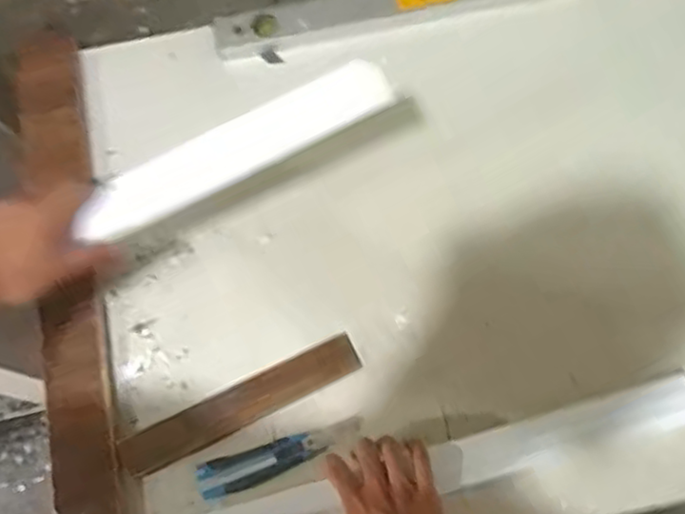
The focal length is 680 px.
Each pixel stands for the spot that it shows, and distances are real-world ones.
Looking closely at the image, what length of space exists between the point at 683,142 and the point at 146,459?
728 millimetres

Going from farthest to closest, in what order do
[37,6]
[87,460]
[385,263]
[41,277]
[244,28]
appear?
[37,6], [244,28], [385,263], [87,460], [41,277]

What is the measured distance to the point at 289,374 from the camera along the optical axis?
75.2 cm

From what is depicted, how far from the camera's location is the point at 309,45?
884 mm

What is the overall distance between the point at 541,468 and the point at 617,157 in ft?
1.294

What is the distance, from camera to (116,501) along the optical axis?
0.721 m

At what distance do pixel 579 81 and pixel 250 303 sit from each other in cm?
49.1

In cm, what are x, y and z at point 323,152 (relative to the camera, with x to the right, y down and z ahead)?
(-1.9, -12.4, 84.0)

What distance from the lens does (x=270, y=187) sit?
2.758ft

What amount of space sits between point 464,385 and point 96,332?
41.5 cm

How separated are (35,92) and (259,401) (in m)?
0.483

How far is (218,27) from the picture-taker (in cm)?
90.9

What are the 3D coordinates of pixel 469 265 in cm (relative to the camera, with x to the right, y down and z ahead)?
(15.3, 1.1, 80.0)

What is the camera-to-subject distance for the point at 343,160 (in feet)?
2.750

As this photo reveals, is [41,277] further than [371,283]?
No

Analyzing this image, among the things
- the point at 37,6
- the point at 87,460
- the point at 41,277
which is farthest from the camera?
the point at 37,6

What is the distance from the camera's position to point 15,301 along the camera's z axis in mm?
647

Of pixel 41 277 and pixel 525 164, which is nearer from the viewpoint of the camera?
pixel 41 277

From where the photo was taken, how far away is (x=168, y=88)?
2.900 feet

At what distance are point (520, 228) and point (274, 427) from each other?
370mm

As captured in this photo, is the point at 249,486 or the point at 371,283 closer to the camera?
the point at 249,486

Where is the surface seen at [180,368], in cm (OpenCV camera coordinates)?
(-18.0, 12.8, 78.5)

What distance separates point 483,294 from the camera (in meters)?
0.787
